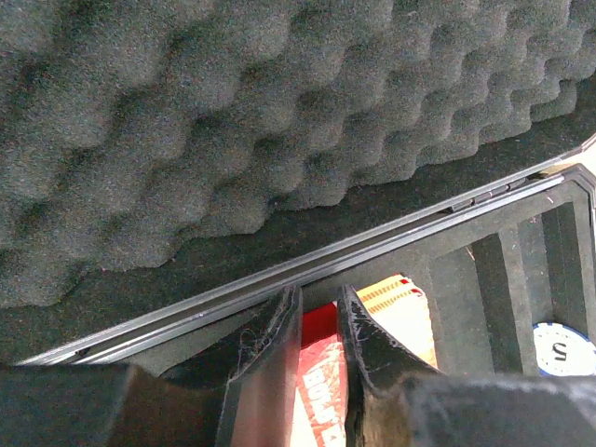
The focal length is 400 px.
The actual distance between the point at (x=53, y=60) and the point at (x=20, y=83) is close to 8 millimetres.
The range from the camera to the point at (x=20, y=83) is 91 millimetres.
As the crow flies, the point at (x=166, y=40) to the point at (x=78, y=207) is 52 millimetres.
